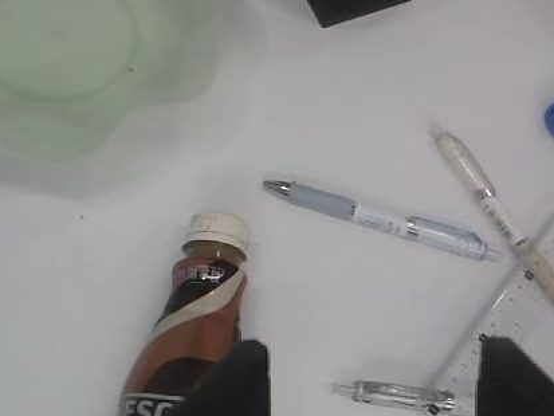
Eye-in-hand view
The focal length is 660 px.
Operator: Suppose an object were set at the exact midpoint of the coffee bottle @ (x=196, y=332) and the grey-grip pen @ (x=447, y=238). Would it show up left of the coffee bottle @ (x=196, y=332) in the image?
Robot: no
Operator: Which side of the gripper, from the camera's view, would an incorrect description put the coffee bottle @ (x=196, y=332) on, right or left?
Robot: right
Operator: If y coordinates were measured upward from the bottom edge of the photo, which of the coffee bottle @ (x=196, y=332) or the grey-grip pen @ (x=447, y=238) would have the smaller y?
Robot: the coffee bottle
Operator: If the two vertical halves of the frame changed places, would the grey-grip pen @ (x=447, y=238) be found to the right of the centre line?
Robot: no
